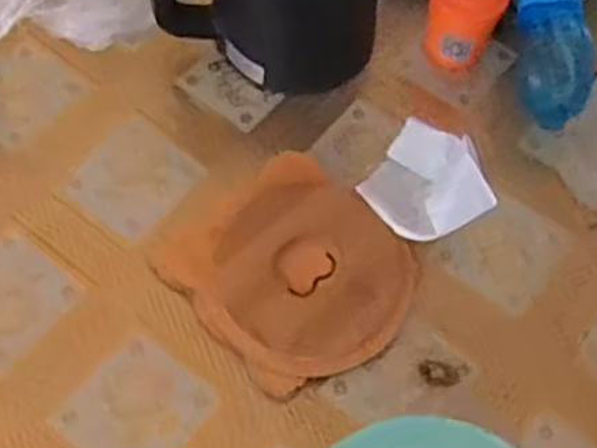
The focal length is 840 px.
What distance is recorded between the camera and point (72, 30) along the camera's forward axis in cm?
65.1

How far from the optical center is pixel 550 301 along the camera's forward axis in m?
0.582

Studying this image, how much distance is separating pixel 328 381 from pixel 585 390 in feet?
0.559

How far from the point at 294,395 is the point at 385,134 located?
22.2cm

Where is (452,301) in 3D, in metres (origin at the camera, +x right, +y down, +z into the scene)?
(0.107, 0.054, 0.581)

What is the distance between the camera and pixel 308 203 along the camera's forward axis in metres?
0.601

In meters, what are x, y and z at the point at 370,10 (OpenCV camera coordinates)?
(0.057, -0.169, 0.655)

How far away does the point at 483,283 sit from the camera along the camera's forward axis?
0.589 meters

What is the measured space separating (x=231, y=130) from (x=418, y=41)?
0.175 metres

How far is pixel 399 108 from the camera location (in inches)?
26.13

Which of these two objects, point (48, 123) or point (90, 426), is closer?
point (90, 426)

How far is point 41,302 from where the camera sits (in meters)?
0.580

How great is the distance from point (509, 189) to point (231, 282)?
0.730 ft

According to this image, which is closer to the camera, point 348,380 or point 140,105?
point 348,380

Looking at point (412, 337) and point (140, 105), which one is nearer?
point (412, 337)

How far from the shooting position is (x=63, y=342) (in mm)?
567

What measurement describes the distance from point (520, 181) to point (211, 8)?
0.272 meters

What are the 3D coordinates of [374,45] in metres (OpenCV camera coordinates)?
(0.063, -0.148, 0.691)

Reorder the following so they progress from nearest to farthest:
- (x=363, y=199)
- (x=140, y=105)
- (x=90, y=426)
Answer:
(x=90, y=426) → (x=363, y=199) → (x=140, y=105)

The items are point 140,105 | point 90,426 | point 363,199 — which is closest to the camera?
point 90,426

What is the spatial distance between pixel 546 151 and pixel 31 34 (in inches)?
16.58

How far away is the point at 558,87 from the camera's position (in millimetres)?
591

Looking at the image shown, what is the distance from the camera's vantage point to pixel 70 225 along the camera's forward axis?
0.609m
